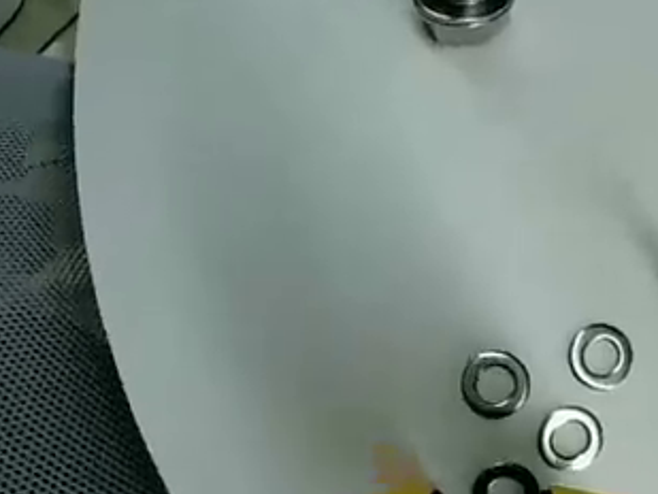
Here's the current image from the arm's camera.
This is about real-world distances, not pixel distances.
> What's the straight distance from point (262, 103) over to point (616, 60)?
Roughly 5.4 inches
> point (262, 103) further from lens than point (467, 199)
Yes
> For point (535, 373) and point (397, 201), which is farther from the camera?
Point (397, 201)
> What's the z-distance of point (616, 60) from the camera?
Roughly 5.3 inches
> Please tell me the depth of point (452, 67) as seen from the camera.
Roughly 6.0 inches
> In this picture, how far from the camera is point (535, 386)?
Roughly 4.6 inches
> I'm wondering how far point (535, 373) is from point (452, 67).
Roughly 4.4 inches
